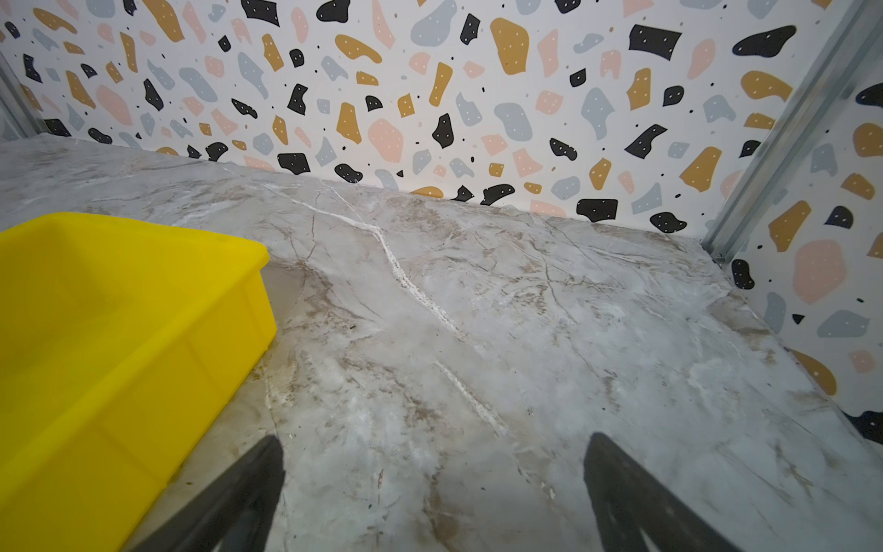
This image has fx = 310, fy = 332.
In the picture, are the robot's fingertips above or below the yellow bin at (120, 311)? In the picture, the robot's fingertips are below the yellow bin at (120, 311).
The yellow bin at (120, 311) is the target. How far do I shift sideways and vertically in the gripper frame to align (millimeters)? It's 257 millimeters to the left and 54 millimeters down.
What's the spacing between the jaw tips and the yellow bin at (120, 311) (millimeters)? Distance is 306 millimeters.
